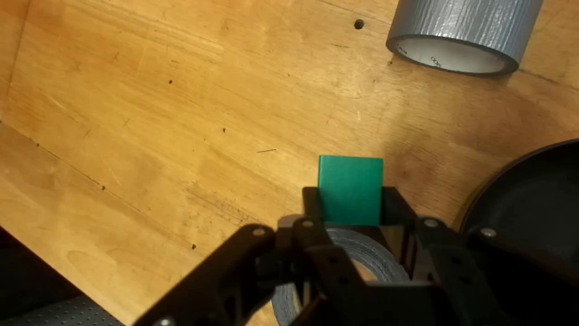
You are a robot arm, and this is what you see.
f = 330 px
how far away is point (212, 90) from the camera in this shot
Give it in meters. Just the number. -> 0.379
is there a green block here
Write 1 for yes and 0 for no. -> 1
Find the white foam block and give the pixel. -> No white foam block in this image
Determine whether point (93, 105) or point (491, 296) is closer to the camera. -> point (491, 296)
